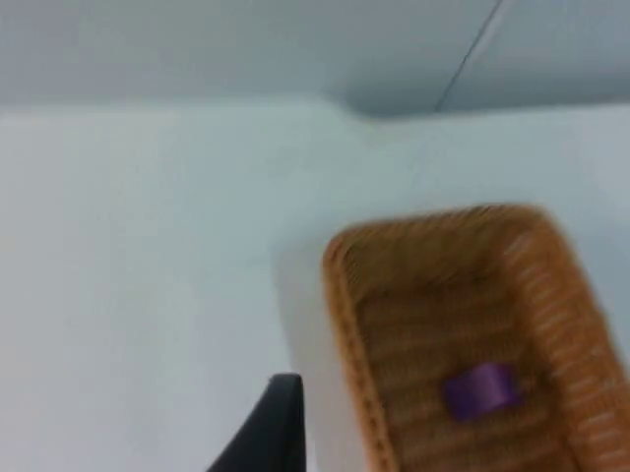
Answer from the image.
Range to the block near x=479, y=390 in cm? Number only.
44.5
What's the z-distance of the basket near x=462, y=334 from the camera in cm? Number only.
48.3
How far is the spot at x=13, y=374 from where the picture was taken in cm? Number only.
41.2
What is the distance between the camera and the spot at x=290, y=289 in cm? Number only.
47.6
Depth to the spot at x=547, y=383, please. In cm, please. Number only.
47.7
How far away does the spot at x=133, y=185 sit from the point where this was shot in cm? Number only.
48.7
